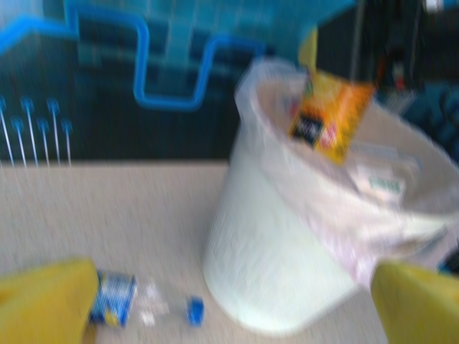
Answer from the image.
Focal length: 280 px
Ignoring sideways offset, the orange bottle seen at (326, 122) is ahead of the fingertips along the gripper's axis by 0.183 m.
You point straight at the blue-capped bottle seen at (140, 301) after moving 0.116 m to the left and 0.229 m down.
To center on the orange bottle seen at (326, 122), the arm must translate right.
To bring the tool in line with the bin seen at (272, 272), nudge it right.
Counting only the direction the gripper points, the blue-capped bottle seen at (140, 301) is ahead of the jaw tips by 0.166 m.
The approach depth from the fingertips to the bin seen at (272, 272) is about 0.157 m.
